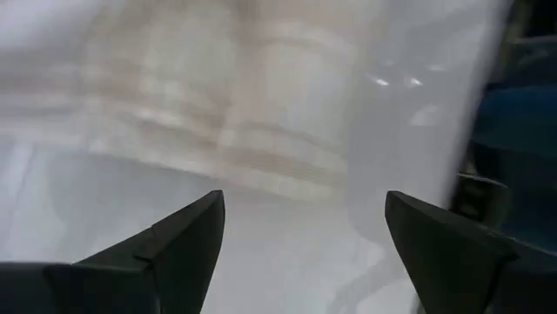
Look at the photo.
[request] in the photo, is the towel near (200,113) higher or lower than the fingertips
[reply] Higher
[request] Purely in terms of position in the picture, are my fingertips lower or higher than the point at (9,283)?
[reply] Higher
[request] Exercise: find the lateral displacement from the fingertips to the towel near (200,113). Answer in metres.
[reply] Left by 0.06 metres
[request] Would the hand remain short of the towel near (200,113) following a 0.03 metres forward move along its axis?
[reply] Yes
